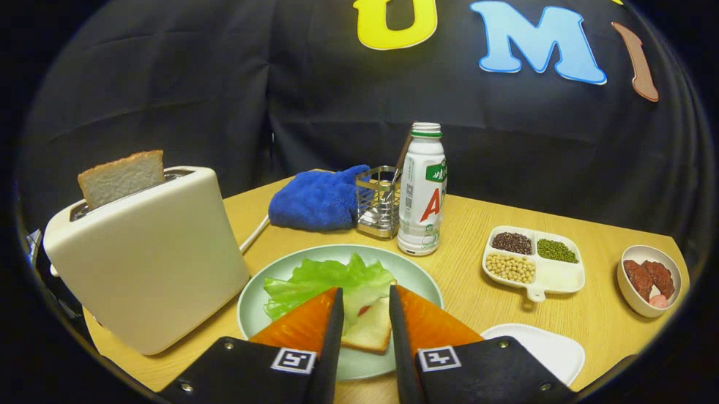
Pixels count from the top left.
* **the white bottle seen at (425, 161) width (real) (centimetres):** 6
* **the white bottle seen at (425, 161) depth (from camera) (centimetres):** 29
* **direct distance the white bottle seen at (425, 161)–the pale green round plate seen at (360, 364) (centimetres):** 27
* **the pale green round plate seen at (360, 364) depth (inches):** 6
